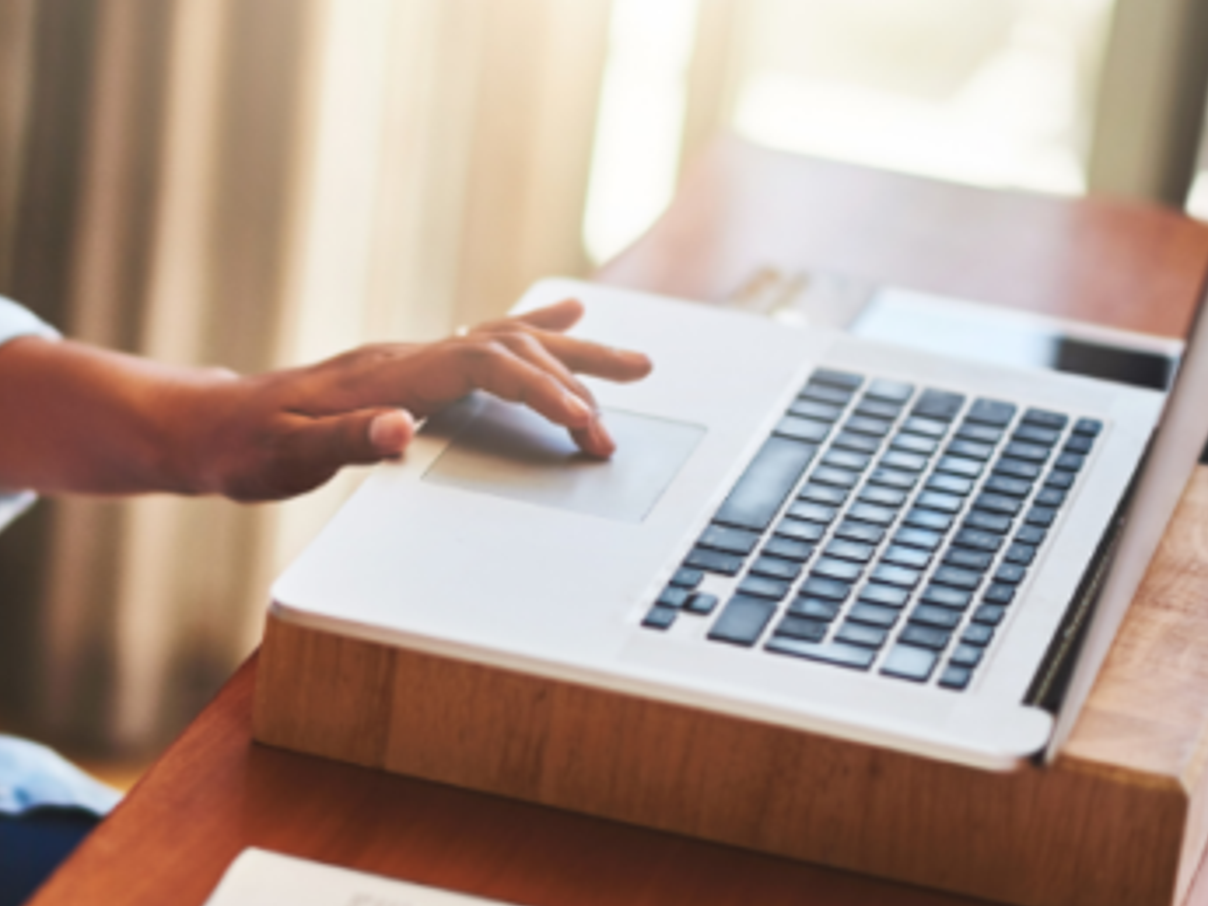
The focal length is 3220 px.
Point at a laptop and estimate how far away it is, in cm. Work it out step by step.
Pixel: (796, 526)
Edges: (274, 589), (1192, 473)
Size in the image = √((1192 - 274)² + (589 - 473)²) = 925 px
True size ≈ 26.4 cm
Distance = focal length × true size / size in the image = 3220 × 26.4 / 925 = 91.9 cm
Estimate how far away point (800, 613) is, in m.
0.88
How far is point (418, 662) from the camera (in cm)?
86.9
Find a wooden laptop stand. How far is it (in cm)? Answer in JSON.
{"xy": [845, 788], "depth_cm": 83.4}
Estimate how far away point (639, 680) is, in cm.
85.0
